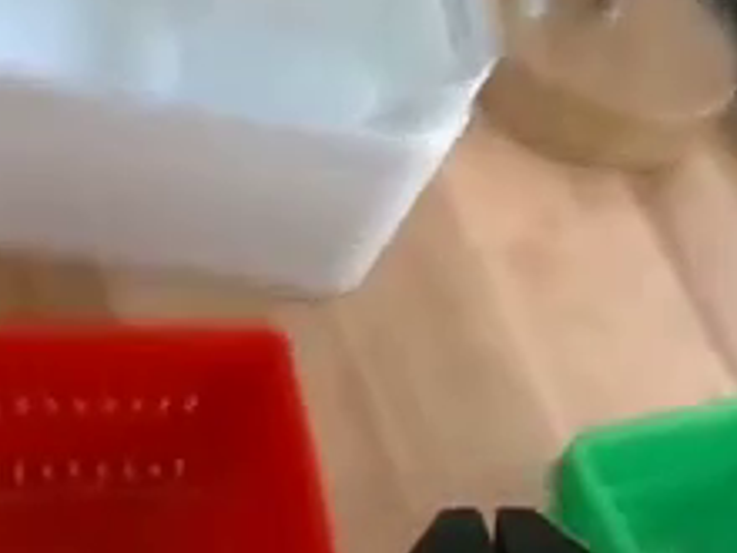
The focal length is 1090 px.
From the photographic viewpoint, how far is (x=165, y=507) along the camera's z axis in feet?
0.995

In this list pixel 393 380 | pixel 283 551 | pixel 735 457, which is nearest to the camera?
pixel 283 551

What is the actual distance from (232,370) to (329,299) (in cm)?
11.2

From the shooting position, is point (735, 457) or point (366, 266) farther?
point (366, 266)

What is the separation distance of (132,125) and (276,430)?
0.095 meters

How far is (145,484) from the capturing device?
1.000 ft

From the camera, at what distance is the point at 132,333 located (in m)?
0.263

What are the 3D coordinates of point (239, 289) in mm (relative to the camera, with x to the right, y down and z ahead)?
(-44, 5, 376)

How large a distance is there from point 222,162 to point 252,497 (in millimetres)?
98

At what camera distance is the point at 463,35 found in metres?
0.356

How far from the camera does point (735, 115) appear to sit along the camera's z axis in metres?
0.539

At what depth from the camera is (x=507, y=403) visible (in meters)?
0.379

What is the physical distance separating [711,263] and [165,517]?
10.60 inches

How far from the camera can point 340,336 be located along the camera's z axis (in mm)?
376

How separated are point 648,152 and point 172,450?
27.4cm

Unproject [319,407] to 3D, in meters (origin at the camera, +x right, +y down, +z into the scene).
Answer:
(-0.016, 0.043, 0.355)

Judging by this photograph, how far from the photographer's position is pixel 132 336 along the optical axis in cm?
26.3

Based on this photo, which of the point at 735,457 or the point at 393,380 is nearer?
the point at 735,457

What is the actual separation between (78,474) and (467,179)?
218 mm

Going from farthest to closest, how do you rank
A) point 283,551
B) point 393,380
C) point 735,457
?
point 393,380, point 735,457, point 283,551

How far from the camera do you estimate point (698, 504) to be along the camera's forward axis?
0.346 m

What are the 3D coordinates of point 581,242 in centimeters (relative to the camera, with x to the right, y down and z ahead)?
(8.7, -1.3, 44.5)
